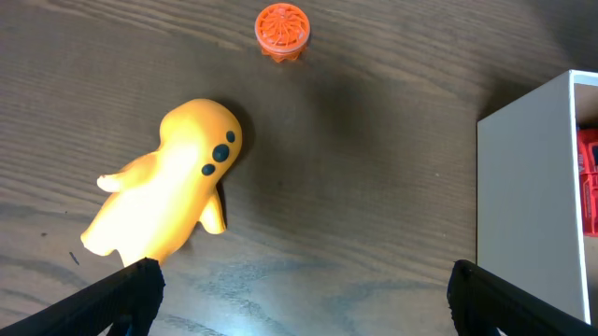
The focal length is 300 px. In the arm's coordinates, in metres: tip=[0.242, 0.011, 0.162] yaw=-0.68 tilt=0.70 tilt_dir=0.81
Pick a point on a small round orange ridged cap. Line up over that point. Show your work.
Small round orange ridged cap: at (281, 22)
Going straight down, the gripper lands at: (285, 253)
Gap right in the picture ~ -0.008 m
Gap up in the picture ~ 0.209 m
Picture right, in the arm's axes = (cos(yaw), sin(yaw)) = (cos(-0.68), sin(-0.68)) = (0.778, -0.629)
Picture up, in the arm's axes = (-sin(yaw), cos(yaw)) = (0.629, 0.778)
Move = gap right * picture right + gap up * picture up = -0.008 * (0.778, -0.629) + 0.209 * (0.629, 0.778) = (0.125, 0.168) m
Goal = tip + move = (0.242, 0.011) + (0.125, 0.168) = (0.367, 0.179) m
Distance to move = sqrt(0.125**2 + 0.168**2) = 0.209 m
Lined up before moving (within 0.02 m)? 0.209 >= 0.02, so no
